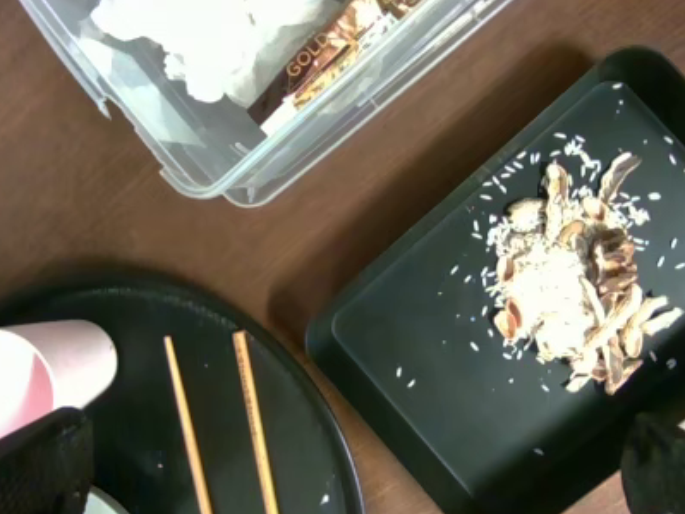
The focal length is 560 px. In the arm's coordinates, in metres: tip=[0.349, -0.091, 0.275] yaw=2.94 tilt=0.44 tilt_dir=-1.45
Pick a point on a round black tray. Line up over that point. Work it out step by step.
Round black tray: pixel (143, 306)
Spot straight below the gripper: (417, 282)
Gap right in the picture ≈ -0.196 m
Gap up in the picture ≈ -0.022 m
Picture right, in the arm's axes = (cos(yaw), sin(yaw)) = (cos(2.94), sin(2.94)) = (-0.980, 0.200)
Picture up, in the arm's axes = (-sin(yaw), cos(yaw)) = (-0.200, -0.980)
Move = gap right * picture right + gap up * picture up = -0.196 * (-0.980, 0.200) + (-0.022) * (-0.200, -0.980) = (0.196, -0.018) m
Goal = tip + move = (0.349, -0.091) + (0.196, -0.018) = (0.545, -0.109) m
Distance to move = sqrt(0.196^2 + (-0.018)^2) = 0.197 m
Lined up before the move (within 0.02 m)? 0.197 >= 0.02, so no
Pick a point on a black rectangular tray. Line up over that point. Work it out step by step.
Black rectangular tray: pixel (505, 442)
Spot straight below the gripper: (417, 282)
Gap right in the picture ≈ 0.059 m
Gap up in the picture ≈ -0.105 m
Picture right, in the arm's axes = (cos(yaw), sin(yaw)) = (cos(2.94), sin(2.94)) = (-0.980, 0.200)
Picture up, in the arm's axes = (-sin(yaw), cos(yaw)) = (-0.200, -0.980)
Move = gap right * picture right + gap up * picture up = 0.059 * (-0.980, 0.200) + (-0.105) * (-0.200, -0.980) = (-0.037, 0.115) m
Goal = tip + move = (0.349, -0.091) + (-0.037, 0.115) = (0.312, 0.024) m
Distance to move = sqrt((-0.037)^2 + 0.115^2) = 0.121 m
Lined up before the move (within 0.02 m)? 0.121 >= 0.02, so no
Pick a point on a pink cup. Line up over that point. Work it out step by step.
Pink cup: pixel (21, 368)
Spot straight below the gripper: (417, 282)
Gap right in the picture ≈ -0.247 m
Gap up in the picture ≈ -0.055 m
Picture right, in the arm's axes = (cos(yaw), sin(yaw)) = (cos(2.94), sin(2.94)) = (-0.980, 0.200)
Picture up, in the arm's axes = (-sin(yaw), cos(yaw)) = (-0.200, -0.980)
Move = gap right * picture right + gap up * picture up = -0.247 * (-0.980, 0.200) + (-0.055) * (-0.200, -0.980) = (0.253, 0.004) m
Goal = tip + move = (0.349, -0.091) + (0.253, 0.004) = (0.602, -0.087) m
Distance to move = sqrt(0.253^2 + 0.004^2) = 0.253 m
Lined up before the move (within 0.02 m)? 0.253 >= 0.02, so no
